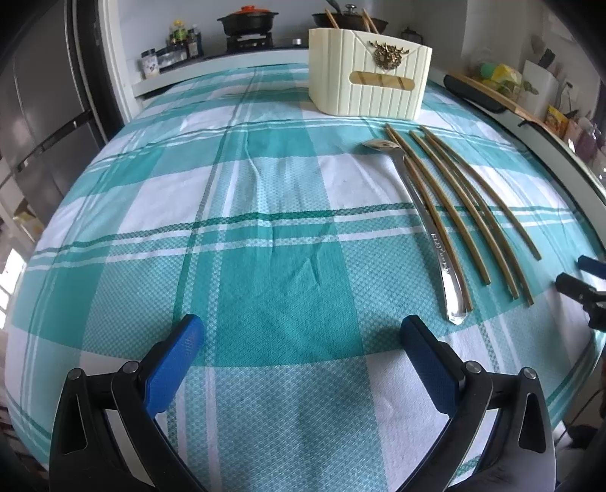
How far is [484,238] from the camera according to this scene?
14.5 centimetres

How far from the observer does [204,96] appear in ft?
1.224

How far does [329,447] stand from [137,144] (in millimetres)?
395

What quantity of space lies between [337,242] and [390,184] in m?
0.080

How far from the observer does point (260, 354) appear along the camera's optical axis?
102 mm

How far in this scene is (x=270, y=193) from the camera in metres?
0.173

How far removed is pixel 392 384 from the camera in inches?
3.57

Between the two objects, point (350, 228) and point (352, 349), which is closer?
point (352, 349)

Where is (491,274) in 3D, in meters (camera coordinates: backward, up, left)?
(-0.125, -0.017, -0.135)

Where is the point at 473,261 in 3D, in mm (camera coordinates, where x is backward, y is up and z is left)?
(-132, -8, -121)

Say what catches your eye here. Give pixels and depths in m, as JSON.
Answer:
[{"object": "teal-and-white plaid woven tablecloth", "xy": [265, 234], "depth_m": 0.147}]

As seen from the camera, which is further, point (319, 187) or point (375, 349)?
point (319, 187)

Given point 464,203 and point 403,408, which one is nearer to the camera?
point 403,408

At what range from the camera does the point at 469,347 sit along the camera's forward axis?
0.319 feet

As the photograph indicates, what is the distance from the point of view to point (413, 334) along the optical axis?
3.53 inches

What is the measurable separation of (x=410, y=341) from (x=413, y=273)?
0.158 feet

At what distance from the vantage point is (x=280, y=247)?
141 mm

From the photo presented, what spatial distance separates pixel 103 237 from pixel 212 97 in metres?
0.351
